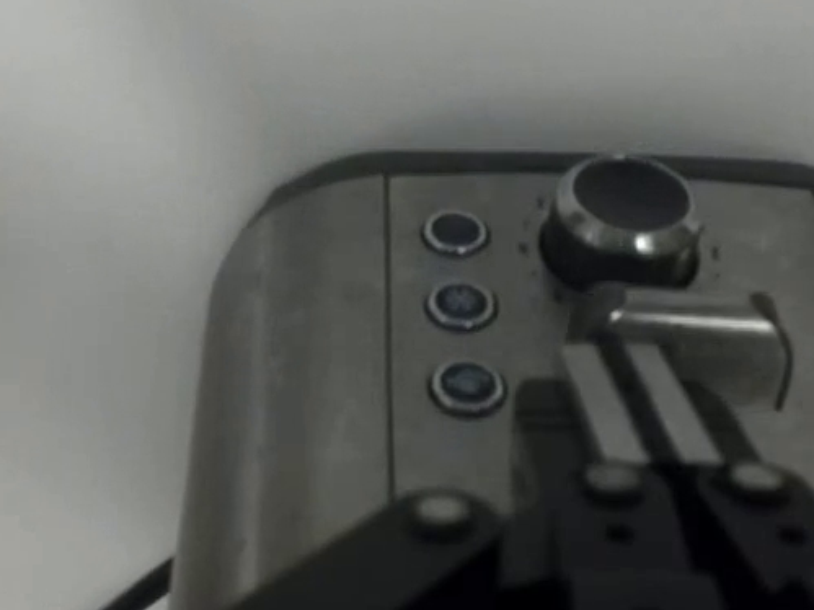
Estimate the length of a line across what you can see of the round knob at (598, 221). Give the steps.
Physical span: about 2.5 cm
Opposite edges: (546, 222), (696, 220)
Span in the image = sqrt((696 - 546)^2 + (222 - 220)^2) = 150 px
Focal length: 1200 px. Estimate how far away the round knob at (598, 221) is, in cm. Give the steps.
Depth = focal length * physical span / span in the image = 1200 * 2.5 / 150 = 20.0 cm
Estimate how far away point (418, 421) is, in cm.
18.1
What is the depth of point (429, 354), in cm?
19.2
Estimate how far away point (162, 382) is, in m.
0.29
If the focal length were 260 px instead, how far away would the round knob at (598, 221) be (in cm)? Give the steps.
Depth = focal length * physical span / span in the image = 260 * 2.5 / 150 = 4.3 cm
